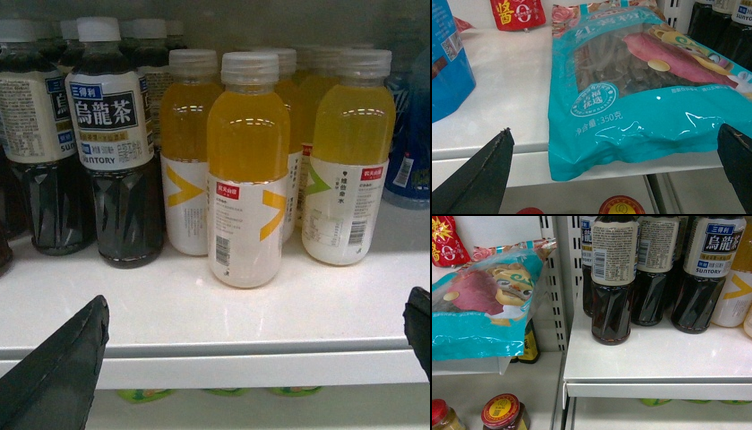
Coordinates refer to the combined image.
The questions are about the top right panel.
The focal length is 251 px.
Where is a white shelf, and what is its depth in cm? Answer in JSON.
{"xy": [505, 96], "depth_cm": 27.4}
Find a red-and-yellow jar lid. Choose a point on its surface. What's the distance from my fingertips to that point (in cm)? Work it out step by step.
Where the fingertips would meet: at (613, 141), depth ≈ 10.0 cm
Red-and-yellow jar lid: at (621, 212), depth ≈ 35.0 cm
Ahead = object depth - fingertip depth = 35.0 - 10.0 = 25.0 cm
Right of the fingertips ≈ 3.5 cm
Down from the fingertips ≈ 15.6 cm
Distance = √(ahead² + right² + down²) = √(25.0² + 3.5² + 15.6²) = 29.7 cm
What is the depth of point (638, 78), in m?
0.223
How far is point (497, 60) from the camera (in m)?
0.357
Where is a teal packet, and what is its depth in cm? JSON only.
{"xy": [648, 96], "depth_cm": 19.7}
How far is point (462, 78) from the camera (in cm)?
26.9
